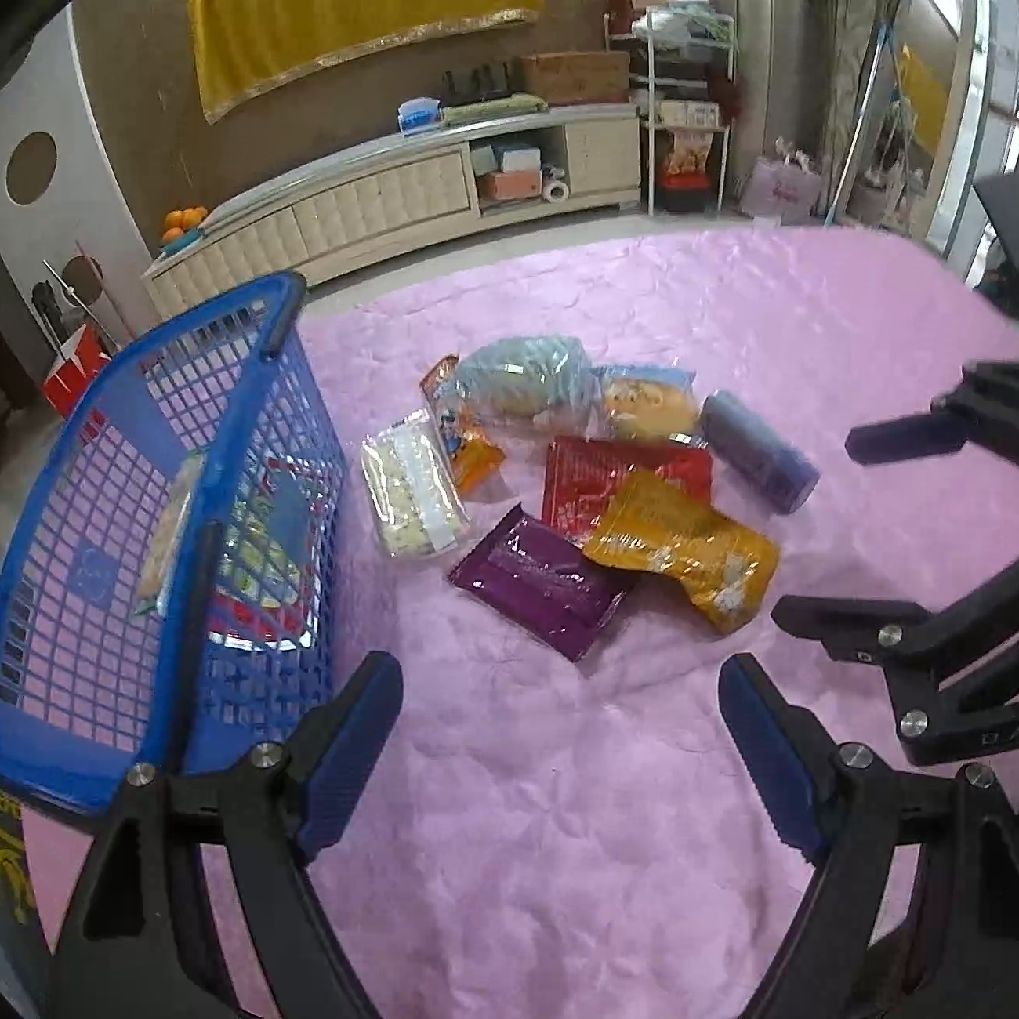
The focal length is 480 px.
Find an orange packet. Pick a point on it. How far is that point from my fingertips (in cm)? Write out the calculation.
Where the fingertips would meet: pixel (556, 650), depth ~ 13.1 cm
Orange packet: pixel (652, 528), depth ~ 22.9 cm
Forward = object depth - fingertip depth = 22.9 - 13.1 = 9.8 cm
Right of the fingertips ~ 4.6 cm
Down from the fingertips ~ -3.3 cm
Distance = sqrt(forward**2 + right**2 + down**2) = sqrt(9.8**2 + 4.6**2 + (-3.3)**2) = 11.3 cm
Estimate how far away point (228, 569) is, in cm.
13.0
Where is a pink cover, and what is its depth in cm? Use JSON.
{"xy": [560, 843], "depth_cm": 16.0}
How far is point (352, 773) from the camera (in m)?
0.077
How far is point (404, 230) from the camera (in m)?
1.238
